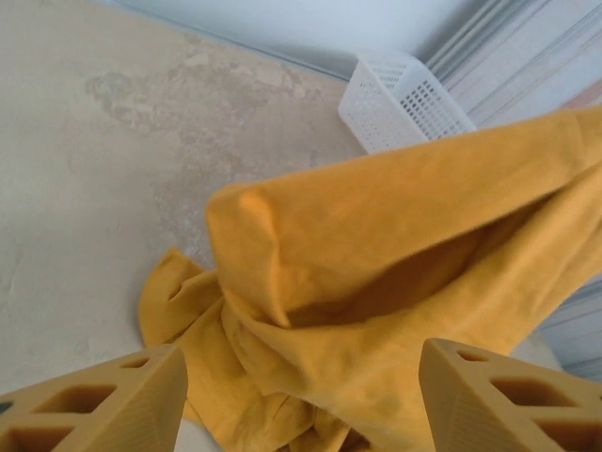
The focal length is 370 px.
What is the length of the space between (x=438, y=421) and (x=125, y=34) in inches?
19.59

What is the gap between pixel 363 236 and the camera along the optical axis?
0.187 m

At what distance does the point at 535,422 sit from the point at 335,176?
146mm

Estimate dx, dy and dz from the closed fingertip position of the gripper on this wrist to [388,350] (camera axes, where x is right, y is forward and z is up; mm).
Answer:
(44, 86, -28)

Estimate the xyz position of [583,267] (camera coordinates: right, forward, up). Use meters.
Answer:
(0.147, 0.186, -0.023)

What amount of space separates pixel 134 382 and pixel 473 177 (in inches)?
6.26

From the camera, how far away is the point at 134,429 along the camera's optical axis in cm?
6.7

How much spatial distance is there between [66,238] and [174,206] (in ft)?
0.313

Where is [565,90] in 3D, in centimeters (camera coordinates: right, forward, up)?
(49.3, 66.6, 24.3)

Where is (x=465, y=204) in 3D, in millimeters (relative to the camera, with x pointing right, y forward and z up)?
(78, 170, 9)

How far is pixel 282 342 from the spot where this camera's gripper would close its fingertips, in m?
0.099

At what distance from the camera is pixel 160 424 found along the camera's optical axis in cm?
7.9

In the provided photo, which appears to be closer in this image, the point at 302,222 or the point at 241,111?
the point at 302,222

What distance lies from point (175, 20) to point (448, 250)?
589 millimetres

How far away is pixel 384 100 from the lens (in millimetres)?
536

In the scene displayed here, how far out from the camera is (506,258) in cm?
17.5

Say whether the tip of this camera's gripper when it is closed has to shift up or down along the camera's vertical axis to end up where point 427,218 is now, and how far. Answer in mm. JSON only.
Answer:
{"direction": "up", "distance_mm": 36}

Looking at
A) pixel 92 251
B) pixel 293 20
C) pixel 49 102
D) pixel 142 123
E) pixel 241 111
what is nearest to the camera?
pixel 92 251

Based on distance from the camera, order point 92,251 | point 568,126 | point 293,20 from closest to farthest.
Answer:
point 568,126 → point 92,251 → point 293,20

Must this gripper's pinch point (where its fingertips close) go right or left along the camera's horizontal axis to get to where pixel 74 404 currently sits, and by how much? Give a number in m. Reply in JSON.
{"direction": "left", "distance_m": 0.045}

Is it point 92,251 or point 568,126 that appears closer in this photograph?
point 568,126

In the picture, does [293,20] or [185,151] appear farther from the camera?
[293,20]

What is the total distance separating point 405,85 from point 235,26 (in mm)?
347

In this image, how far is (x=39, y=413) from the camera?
6.2 centimetres

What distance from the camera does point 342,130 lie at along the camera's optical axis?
614 millimetres

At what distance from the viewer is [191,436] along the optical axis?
25.1cm

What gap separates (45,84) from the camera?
0.331m
